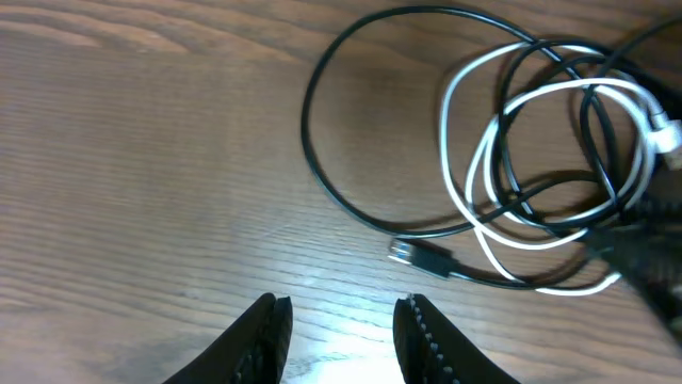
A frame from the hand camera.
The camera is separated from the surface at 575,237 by eight inches.
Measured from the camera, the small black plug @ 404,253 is nine inches away.
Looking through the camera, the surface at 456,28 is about eight inches away.
